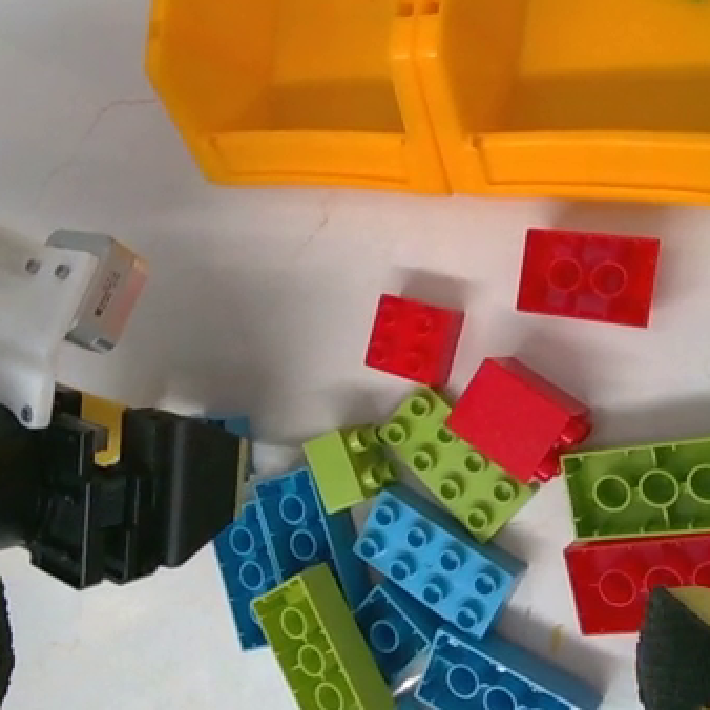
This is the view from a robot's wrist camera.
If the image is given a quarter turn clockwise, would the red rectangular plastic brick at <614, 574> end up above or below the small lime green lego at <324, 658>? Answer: below
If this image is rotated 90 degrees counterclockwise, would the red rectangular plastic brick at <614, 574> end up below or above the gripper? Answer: above
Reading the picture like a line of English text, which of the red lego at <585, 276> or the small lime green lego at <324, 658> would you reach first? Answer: the small lime green lego
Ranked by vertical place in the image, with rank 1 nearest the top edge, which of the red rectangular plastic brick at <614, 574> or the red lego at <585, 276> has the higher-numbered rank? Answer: the red rectangular plastic brick
